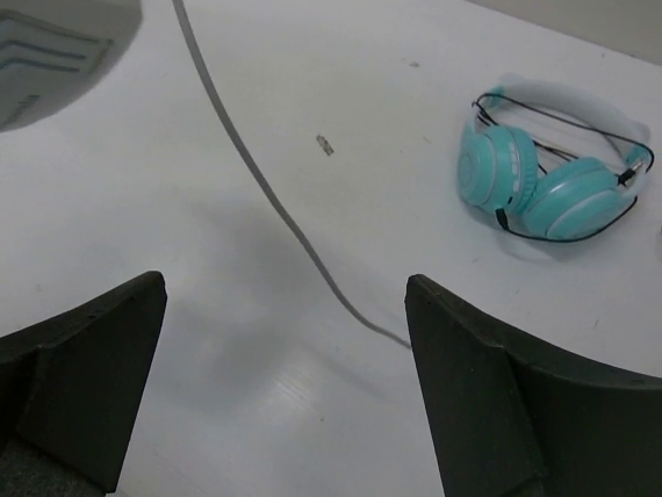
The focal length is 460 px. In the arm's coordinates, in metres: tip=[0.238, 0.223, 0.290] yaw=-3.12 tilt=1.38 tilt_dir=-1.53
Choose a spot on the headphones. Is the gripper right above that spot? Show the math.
Headphones: at (567, 204)
Spot straight below the gripper: (322, 405)
Error right in the picture ≈ 0.218 m
Error up in the picture ≈ 0.152 m
Picture right, in the arm's axes = (cos(yaw), sin(yaw)) = (cos(-3.12), sin(-3.12)) = (-1.000, -0.022)
Picture up, in the arm's axes = (-sin(yaw), cos(yaw)) = (0.022, -1.000)
Move = error right * picture right + error up * picture up = 0.218 * (-1.000, -0.022) + 0.152 * (0.022, -1.000) = (-0.215, -0.157) m
Goal = tip + move = (0.238, 0.223) + (-0.215, -0.157) = (0.023, 0.066) m
Length of the move = sqrt((-0.215)^2 + (-0.157)^2) = 0.266 m
Lined up (within 0.02 m)? 0.266 >= 0.02, so no
